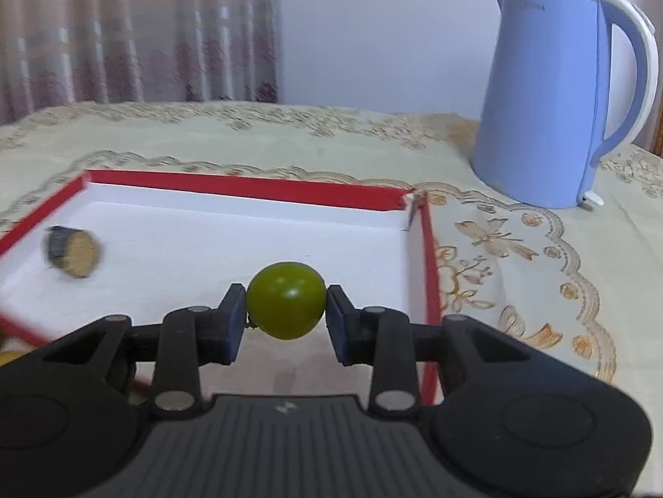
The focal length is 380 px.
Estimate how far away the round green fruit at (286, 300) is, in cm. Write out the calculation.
Real size ~ 2.9 cm
Edges: (286, 262), (286, 340)
Size in pixels = 340 - 262 = 78 px
Depth = focal length * real size / size in pixels = 380 * 2.9 / 78 = 14.1 cm
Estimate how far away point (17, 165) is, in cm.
45.7
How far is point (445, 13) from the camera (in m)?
0.877
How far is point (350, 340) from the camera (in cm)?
9.3
